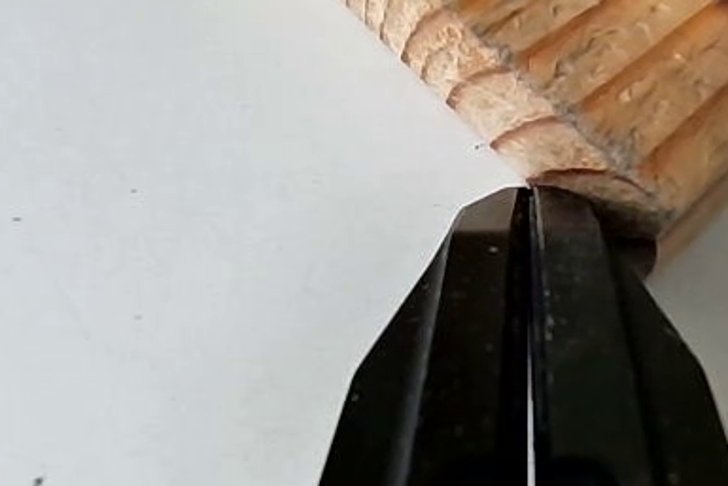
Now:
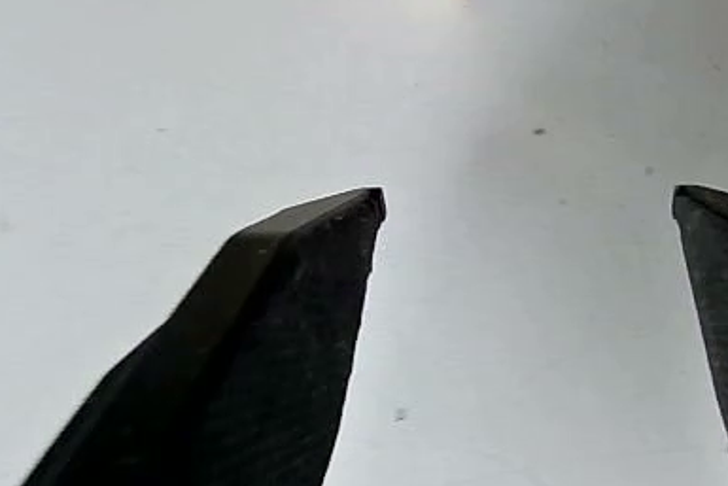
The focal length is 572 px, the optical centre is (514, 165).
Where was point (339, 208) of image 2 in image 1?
on the gripper
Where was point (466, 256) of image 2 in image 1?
out of view
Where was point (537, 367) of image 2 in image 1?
out of view
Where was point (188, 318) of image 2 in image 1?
on the gripper
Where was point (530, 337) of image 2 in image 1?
out of view
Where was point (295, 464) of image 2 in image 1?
on the gripper
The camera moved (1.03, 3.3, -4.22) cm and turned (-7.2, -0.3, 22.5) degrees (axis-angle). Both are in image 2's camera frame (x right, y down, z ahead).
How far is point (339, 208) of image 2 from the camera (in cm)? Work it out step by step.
In image 1: it moves with the camera, so can't triangulate
Estimated depth ≈ 8.5 cm
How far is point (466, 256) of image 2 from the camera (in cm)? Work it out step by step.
In image 1: out of view, so can't triangulate
Estimated depth ≈ 10.9 cm
